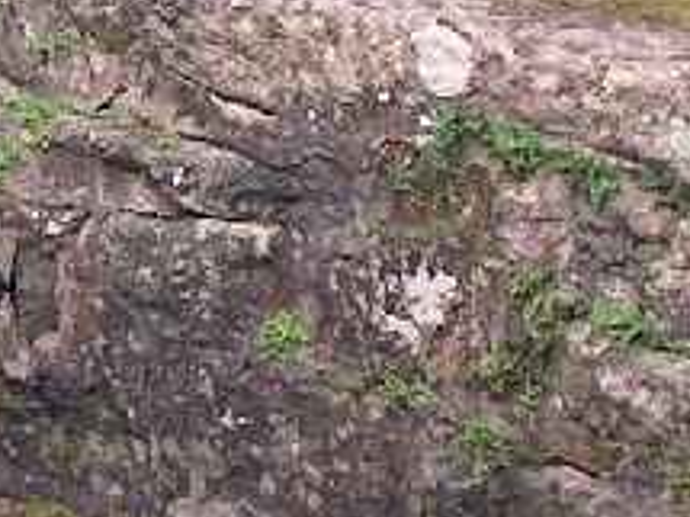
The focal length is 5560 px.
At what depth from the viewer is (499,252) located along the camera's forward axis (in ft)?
16.6

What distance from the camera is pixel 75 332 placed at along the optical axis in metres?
5.36

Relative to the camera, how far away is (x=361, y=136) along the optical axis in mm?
5115

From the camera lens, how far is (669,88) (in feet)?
16.1

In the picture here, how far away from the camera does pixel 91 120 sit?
5.27 meters

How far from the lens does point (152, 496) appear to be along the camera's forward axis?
537cm

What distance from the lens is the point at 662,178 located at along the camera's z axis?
16.3 ft

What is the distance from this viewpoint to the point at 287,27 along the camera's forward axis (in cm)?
511

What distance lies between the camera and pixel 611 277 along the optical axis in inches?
197
